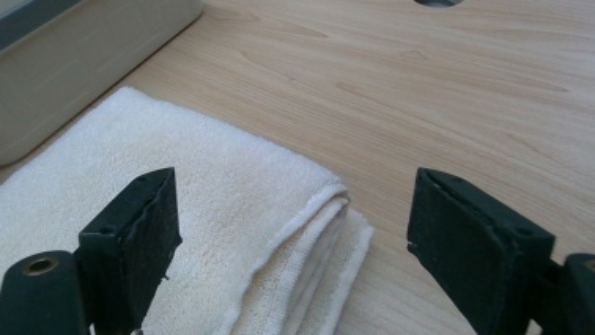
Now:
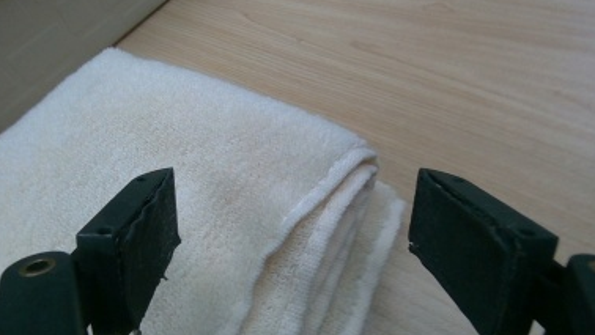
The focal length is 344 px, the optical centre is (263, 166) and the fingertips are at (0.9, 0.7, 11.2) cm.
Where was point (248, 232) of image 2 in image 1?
[240, 251]
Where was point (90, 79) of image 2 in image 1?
[109, 116]
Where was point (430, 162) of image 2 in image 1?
[399, 193]
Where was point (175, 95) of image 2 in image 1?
[182, 133]
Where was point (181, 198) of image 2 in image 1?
[185, 221]
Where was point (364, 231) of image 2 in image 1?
[337, 253]
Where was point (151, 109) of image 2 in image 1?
[162, 145]
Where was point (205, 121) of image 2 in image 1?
[206, 157]
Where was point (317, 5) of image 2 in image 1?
[308, 48]
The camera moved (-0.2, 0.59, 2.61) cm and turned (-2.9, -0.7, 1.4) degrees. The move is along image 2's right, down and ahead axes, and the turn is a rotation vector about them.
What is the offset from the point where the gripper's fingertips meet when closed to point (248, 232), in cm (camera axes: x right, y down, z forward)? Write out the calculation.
Match in image 1: (240, 251)
Lens distortion: small
Without the rotation = (240, 251) rotated by (2.9, 0.7, -1.4) degrees = (246, 233)
Shift in x = 246 - 248 = -2 px, too small to triangulate
Depth ≈ 11.3 cm
Right of the camera = (x - centre x) * depth / focal length = (248 - 263) * 11.3 / 344 = -0.5 cm
Down from the camera = (y - centre y) * depth / focal length = (232 - 166) * 11.3 / 344 = 2.2 cm
From the fingertips = (right, down, depth) - fingertips = (-0.5, 2.2, 11.3) - (0.9, 0.7, 11.2) = (-1.4, 1.5, 0.1) cm
If I closed now, would that point be between the fingertips? maybe
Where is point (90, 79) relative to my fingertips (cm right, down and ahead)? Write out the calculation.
Match in image 1: (109, 116)
Lens distortion: small, but the point shifts too little to triangulate reliably
Depth ≈ 14.9 cm
Right of the camera = (x - centre x) * depth / focal length = (90 - 263) * 14.9 / 344 = -7.5 cm
Down from the camera = (y - centre y) * depth / focal length = (79 - 166) * 14.9 / 344 = -3.8 cm
From the fingertips = (right, down, depth) - fingertips = (-7.5, -3.8, 14.9) - (0.9, 0.7, 11.2) = (-8.4, -4.5, 3.7) cm
If I closed now, would that point be between the fingertips? no
